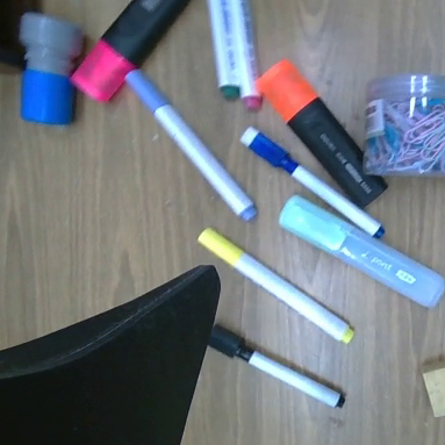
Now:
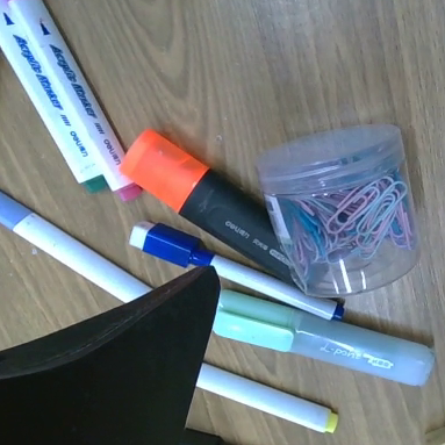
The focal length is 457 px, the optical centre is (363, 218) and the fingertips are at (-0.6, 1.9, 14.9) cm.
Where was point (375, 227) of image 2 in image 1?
[436, 145]
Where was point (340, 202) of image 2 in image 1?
[417, 122]
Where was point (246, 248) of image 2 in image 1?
[330, 159]
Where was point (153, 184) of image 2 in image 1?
[276, 97]
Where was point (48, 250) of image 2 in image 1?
[171, 133]
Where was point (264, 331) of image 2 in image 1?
[320, 229]
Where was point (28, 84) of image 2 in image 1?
[214, 12]
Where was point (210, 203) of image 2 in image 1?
[315, 118]
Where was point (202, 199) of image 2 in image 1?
[310, 113]
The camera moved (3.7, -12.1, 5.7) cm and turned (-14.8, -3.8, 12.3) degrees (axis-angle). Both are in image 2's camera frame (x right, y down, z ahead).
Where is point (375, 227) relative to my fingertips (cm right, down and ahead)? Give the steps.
In image 1: (436, 145)
Lens distortion: small
Corrected for the turn = (436, 145) rotated by (14.8, 3.8, -12.3) degrees = (442, -5)
Parallax in y = -5 − 227 = -232 px
Pixels from centre = -5 − 218 = -223 px
Depth = (focal length × move down − pixels from centre × move ahead) ÷ parallax = (457 × (-12.1) − (-223) × 5.7) ÷ (-232) = (-5529.7 − (-1271.1)) ÷ (-232) = -4258.6 ÷ (-232) = 18.4 cm
Right of the camera = (x − centre x) × depth ÷ focal length = (375 − 363) × 18.4 ÷ 457 = 0.5 cm
Down from the camera = (y − centre y) × depth ÷ focal length = (227 − 218) × 18.4 ÷ 457 = 0.4 cm
Offset = (right, down, depth) − fingertips = (0.5, 0.4, 18.4) − (-0.6, 1.9, 14.9) = (1.1, -1.5, 3.5) cm
Would the fingertips close on that exact spot? no
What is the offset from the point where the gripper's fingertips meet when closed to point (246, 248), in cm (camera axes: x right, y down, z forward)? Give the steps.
In image 1: (330, 159)
Lens distortion: small
Corrected for the turn = (330, 159) rotated by (14.8, 3.8, -12.3) degrees = (333, 39)
Parallax in y = 39 − 248 = -209 px
Pixels from centre = 39 − 218 = -179 px
Depth = (focal length × move down − pixels from centre × move ahead) ÷ parallax = (457 × (-12.1) − (-179) × 5.7) ÷ (-209) = (-5529.7 − (-1020.3)) ÷ (-209) = -4509.4 ÷ (-209) = 21.6 cm
Right of the camera = (x − centre x) × depth ÷ focal length = (246 − 363) × 21.6 ÷ 457 = -5.5 cm
Down from the camera = (y − centre y) × depth ÷ focal length = (248 − 218) × 21.6 ÷ 457 = 1.4 cm
Offset = (right, down, depth) − fingertips = (-5.5, 1.4, 21.6) − (-0.6, 1.9, 14.9) = (-4.9, -0.5, 6.7) cm
Would the fingertips close on that exact spot? no
